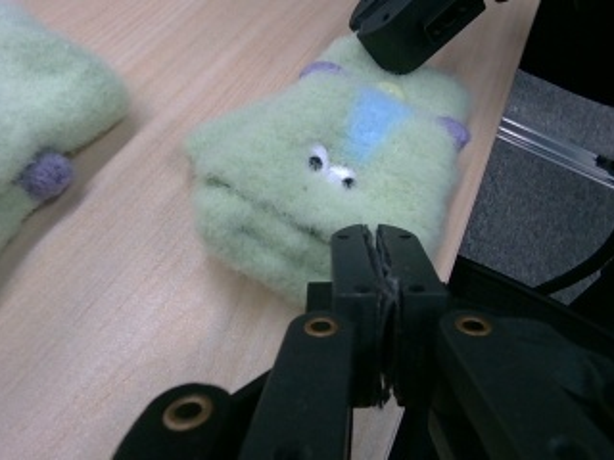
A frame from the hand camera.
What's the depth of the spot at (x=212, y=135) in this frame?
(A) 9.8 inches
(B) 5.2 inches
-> B
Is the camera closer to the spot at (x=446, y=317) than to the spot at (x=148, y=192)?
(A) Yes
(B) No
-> A
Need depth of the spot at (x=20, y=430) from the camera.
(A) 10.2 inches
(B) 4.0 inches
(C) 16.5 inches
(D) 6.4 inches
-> B
